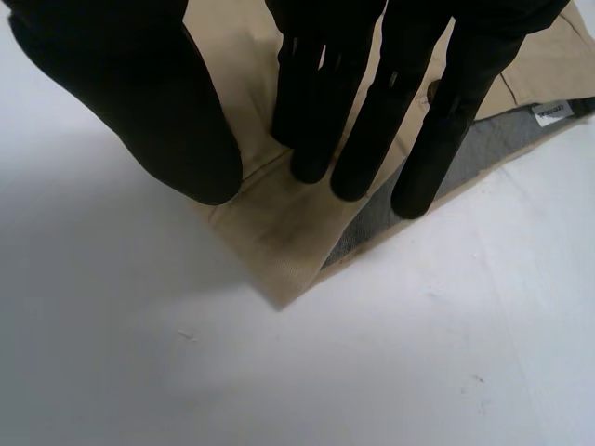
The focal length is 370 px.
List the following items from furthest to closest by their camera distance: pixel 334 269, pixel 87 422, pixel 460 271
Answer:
1. pixel 460 271
2. pixel 334 269
3. pixel 87 422

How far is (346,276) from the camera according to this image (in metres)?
0.163

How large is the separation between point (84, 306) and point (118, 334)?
0.015m

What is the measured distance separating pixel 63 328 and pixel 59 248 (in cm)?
2.7

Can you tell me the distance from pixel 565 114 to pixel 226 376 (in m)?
0.337

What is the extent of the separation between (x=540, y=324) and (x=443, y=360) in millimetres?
83

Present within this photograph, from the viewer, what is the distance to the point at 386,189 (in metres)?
0.189

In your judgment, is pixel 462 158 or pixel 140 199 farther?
pixel 462 158

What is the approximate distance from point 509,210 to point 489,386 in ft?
0.365

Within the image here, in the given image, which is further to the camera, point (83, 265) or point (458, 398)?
point (458, 398)

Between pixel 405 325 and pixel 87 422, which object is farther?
pixel 405 325

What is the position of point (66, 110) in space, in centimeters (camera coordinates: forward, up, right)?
(14.0, 4.3, -8.8)

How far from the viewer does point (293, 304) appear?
0.150 m

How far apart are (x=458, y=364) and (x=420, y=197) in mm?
97

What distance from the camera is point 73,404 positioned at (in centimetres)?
11.9

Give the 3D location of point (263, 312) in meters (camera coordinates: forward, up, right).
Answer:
(0.145, -0.037, -0.012)

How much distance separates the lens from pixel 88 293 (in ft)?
0.420

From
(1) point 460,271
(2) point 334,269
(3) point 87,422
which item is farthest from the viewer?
(1) point 460,271

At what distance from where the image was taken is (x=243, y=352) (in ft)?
0.454

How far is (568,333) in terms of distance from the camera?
219 millimetres

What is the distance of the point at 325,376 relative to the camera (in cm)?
14.6

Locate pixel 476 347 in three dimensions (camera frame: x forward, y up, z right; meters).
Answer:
(0.182, -0.064, 0.091)

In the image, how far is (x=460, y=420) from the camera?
164 mm
